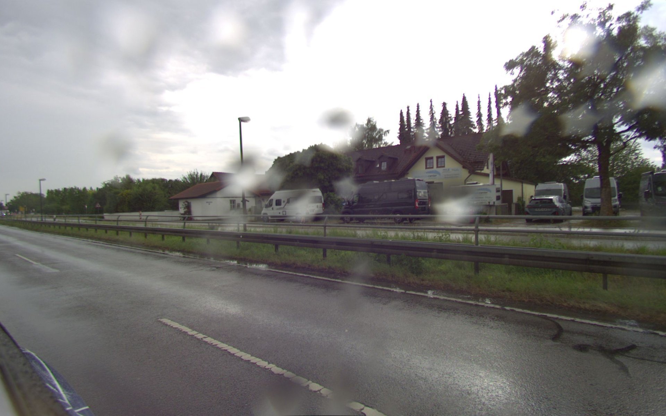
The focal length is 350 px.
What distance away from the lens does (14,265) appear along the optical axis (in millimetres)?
10158

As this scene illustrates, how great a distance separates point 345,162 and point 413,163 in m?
7.24

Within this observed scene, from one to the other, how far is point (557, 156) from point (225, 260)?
777 inches

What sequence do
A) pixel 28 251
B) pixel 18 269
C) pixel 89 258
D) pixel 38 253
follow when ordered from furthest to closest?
1. pixel 28 251
2. pixel 38 253
3. pixel 89 258
4. pixel 18 269

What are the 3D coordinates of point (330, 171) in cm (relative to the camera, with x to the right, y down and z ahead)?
(26, -315, 3156)

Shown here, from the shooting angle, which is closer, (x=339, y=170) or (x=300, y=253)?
(x=300, y=253)

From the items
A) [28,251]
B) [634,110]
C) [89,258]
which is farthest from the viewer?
[634,110]

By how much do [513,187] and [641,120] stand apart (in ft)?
43.3

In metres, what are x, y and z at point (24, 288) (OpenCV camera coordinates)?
(-5.93, 1.56, 6.77)

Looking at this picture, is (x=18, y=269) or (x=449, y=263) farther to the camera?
(x=18, y=269)

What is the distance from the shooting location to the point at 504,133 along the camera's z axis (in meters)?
19.7

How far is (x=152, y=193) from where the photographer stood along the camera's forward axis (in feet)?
154

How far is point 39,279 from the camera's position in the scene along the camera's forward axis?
304 inches

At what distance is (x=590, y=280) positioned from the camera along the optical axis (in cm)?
656

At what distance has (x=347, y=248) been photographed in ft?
27.6

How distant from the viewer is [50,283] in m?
7.28

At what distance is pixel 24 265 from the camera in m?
10.1

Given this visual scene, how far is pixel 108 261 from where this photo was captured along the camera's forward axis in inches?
415

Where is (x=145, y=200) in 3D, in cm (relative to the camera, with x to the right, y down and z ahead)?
(-2438, -82, 4630)

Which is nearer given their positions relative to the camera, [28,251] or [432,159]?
[28,251]

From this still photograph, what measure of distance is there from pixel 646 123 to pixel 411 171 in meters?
21.2

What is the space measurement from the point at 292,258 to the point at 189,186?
44.3 meters

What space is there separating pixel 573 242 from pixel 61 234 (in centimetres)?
3007
